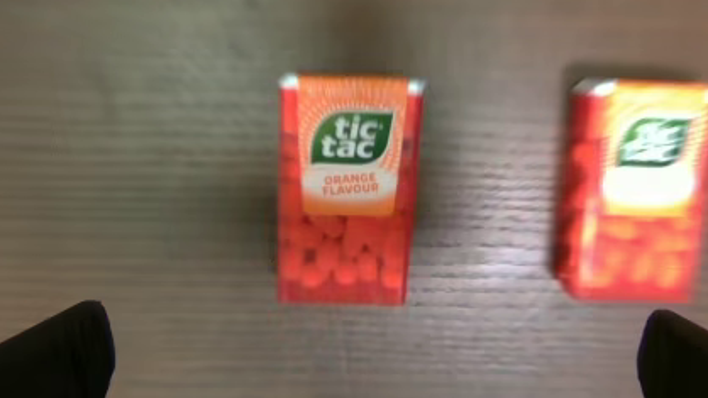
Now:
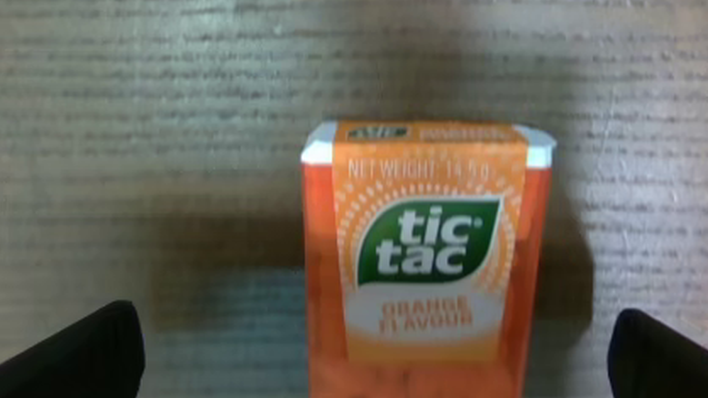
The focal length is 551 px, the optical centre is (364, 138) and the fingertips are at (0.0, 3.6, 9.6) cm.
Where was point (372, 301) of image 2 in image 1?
[319, 174]
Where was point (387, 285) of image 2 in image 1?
[327, 164]
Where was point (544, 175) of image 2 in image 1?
[418, 99]
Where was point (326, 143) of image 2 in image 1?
[293, 75]
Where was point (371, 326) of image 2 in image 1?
[318, 190]
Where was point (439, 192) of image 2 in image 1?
[358, 107]
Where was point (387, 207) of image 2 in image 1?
[328, 115]
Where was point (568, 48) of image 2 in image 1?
[439, 40]
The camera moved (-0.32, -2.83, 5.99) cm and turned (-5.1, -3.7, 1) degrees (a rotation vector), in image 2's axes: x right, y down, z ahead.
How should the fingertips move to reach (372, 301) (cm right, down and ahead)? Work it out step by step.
Same point in image 1: (319, 174)
Lens distortion: small
Without the rotation = (319, 174) rotated by (5.1, 3.7, -1) degrees = (355, 125)
Parallax in y = 125 - 301 = -176 px
Pixels from centre = 125 - 138 = -13 px
Depth = (focal length * move down - pixels from centre * move ahead) / parallax = (551 * (-2.83) - (-13) * 5.99) / (-176) = (-1559.33 - (-77.87)) / (-176) = -1481.46 / (-176) = 8.4 cm
Right of the camera = (x - centre x) * depth / focal length = (372 - 364) * 8.4 / 551 = 0.1 cm
Down from the camera = (y - centre y) * depth / focal length = (301 - 138) * 8.4 / 551 = 2.5 cm
From the fingertips = (right, down, depth) - fingertips = (0.1, 2.5, 8.4) - (0.0, 3.6, 9.6) = (0.1, -1.1, -1.2) cm
Between the fingers? maybe
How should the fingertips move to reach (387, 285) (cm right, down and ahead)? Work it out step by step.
Same point in image 1: (327, 164)
Lens distortion: small
Without the rotation = (327, 164) rotated by (5.1, 3.7, -1) degrees = (363, 115)
Parallax in y = 115 - 285 = -170 px
Pixels from centre = 115 - 138 = -23 px
Depth = (focal length * move down - pixels from centre * move ahead) / parallax = (551 * (-2.83) - (-23) * 5.99) / (-170) = (-1559.33 - (-137.77)) / (-170) = -1421.56 / (-170) = 8.4 cm
Right of the camera = (x - centre x) * depth / focal length = (387 - 364) * 8.4 / 551 = 0.4 cm
Down from the camera = (y - centre y) * depth / focal length = (285 - 138) * 8.4 / 551 = 2.2 cm
From the fingertips = (right, down, depth) - fingertips = (0.4, 2.2, 8.4) - (0.0, 3.6, 9.6) = (0.4, -1.4, -1.2) cm
Between the fingers? maybe
